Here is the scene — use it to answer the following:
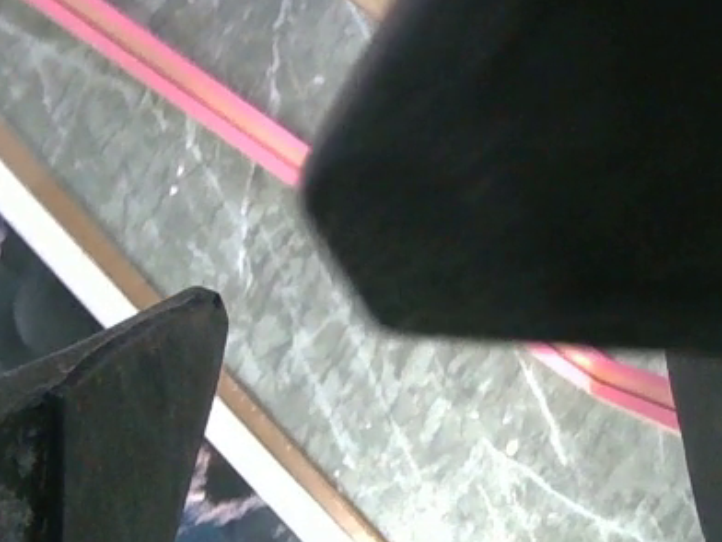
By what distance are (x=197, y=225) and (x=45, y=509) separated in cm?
33.0

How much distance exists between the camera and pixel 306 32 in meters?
0.420

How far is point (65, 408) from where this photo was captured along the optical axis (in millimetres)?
99

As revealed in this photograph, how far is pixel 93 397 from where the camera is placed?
10.6 cm

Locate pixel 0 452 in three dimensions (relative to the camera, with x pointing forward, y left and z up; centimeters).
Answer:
(8.8, 3.6, -1.8)

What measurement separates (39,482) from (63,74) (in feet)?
1.160

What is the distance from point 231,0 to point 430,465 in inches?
10.52

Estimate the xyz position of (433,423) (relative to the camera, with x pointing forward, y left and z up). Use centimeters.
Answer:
(43.7, -4.1, -8.2)

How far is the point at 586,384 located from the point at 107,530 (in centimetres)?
37.4

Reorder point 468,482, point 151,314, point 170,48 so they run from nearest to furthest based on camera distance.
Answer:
point 151,314, point 170,48, point 468,482

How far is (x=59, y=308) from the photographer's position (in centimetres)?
40.8

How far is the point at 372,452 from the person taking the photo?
1.425 feet

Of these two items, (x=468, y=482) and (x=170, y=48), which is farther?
(x=468, y=482)

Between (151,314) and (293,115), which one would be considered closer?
(151,314)

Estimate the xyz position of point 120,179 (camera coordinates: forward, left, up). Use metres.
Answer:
(0.413, 0.117, 0.046)

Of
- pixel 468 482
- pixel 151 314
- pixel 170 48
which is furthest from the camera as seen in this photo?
pixel 468 482

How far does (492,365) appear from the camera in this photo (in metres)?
0.439

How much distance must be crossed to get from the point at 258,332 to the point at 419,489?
0.396 ft

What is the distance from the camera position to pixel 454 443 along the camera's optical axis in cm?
43.9

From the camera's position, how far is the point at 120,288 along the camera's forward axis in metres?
0.412

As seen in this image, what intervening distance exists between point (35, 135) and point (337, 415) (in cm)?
20.5

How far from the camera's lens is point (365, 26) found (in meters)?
0.423
